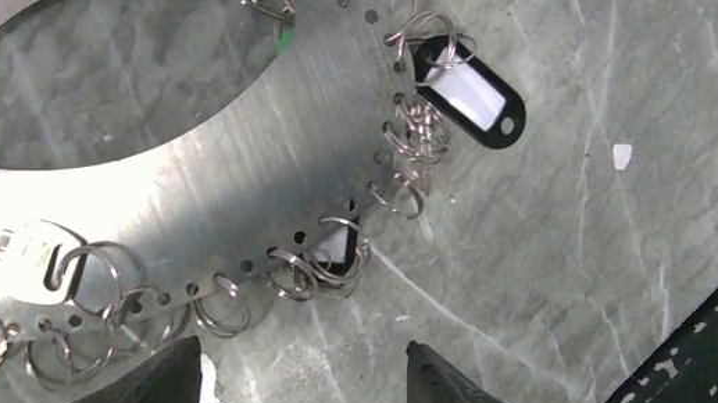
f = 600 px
Is it true that the silver plate at (209, 200) is more than 20 millimeters off the gripper's pointing axis?
Answer:
Yes
Does a forward translation of 80 millimeters carry the gripper's fingertips past the point level with the silver plate at (209, 200)?
Answer:
Yes
